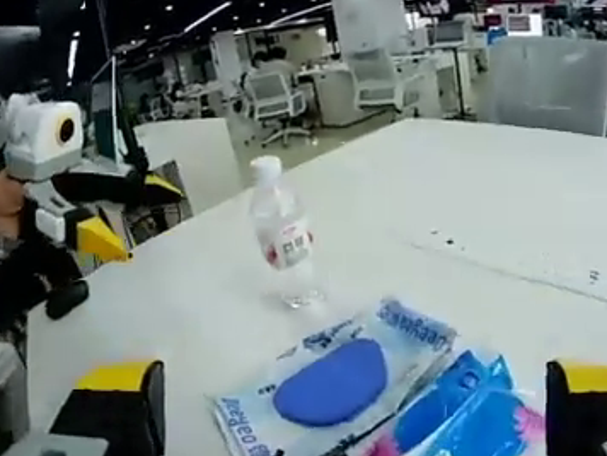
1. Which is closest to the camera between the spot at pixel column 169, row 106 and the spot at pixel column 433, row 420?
spot at pixel column 433, row 420
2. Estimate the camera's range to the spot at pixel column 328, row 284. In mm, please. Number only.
463
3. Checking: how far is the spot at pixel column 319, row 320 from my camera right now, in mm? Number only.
407
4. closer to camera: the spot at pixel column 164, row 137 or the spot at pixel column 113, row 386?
spot at pixel column 113, row 386
